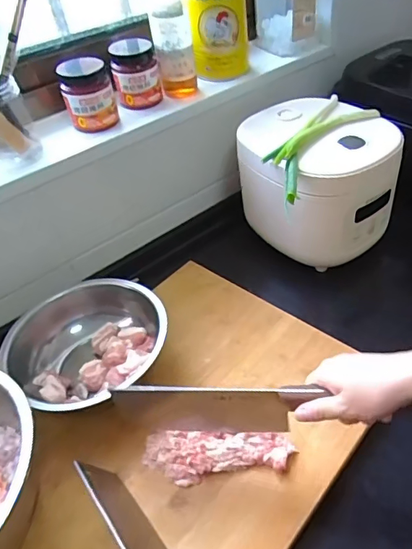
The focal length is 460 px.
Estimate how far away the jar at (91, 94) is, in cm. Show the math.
Edges: (78, 57), (98, 131)
Physical span: about 10.9 cm
Apparent span = sqrt((98 - 78)^2 + (131 - 57)^2) = 77 px
Distance from the camera = focal length * physical span / apparent span = 460 * 10.9 / 77 = 65.1 cm
